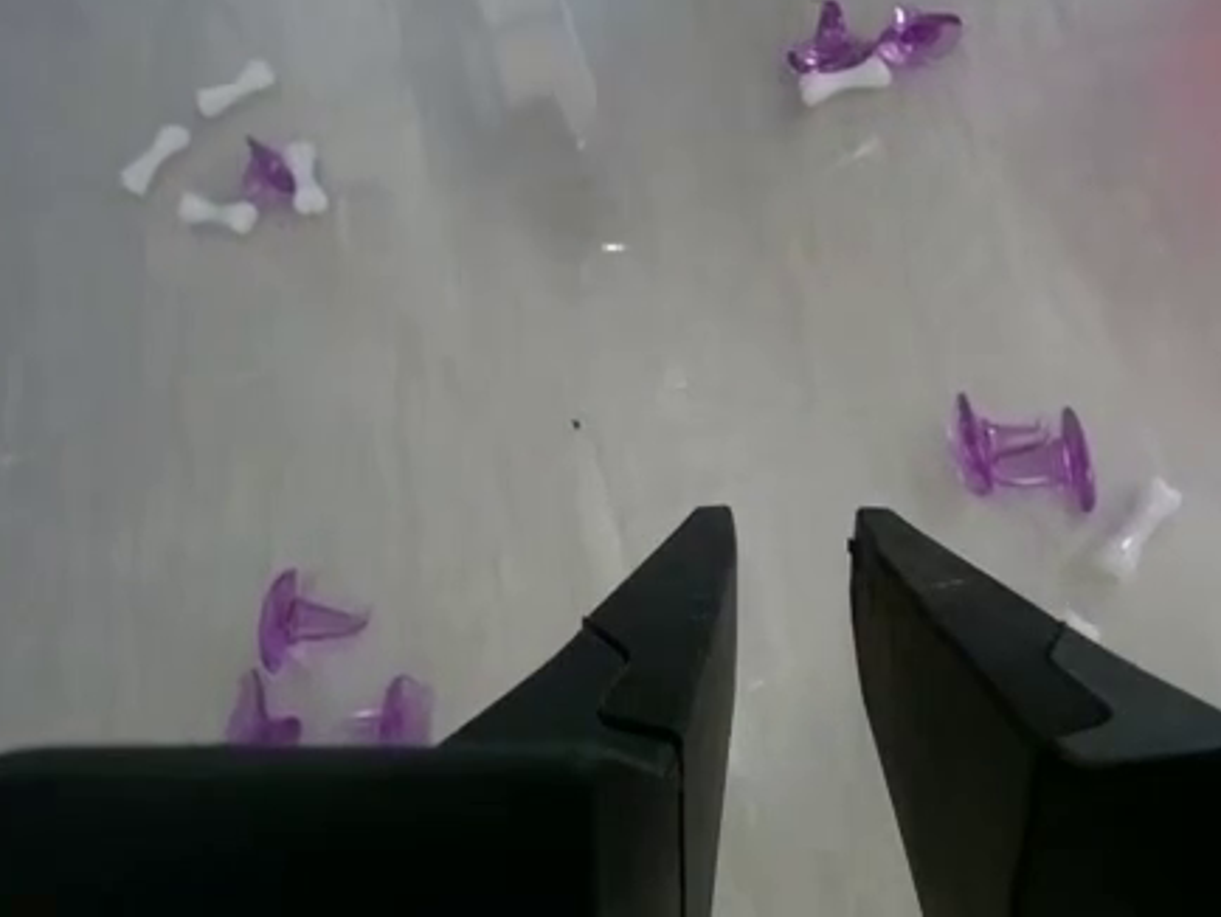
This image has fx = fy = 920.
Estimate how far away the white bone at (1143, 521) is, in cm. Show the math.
True span: about 2.4 cm
Endpoints: (1110, 571), (1169, 485)
Apparent span = sqrt((1169 - 1110)^2 + (571 - 485)^2) = 104 px
Distance = focal length * true span / apparent span = 920 * 2.4 / 104 = 21.2 cm
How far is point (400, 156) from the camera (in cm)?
27.1
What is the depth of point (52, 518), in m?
0.241
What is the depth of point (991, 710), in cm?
6.7
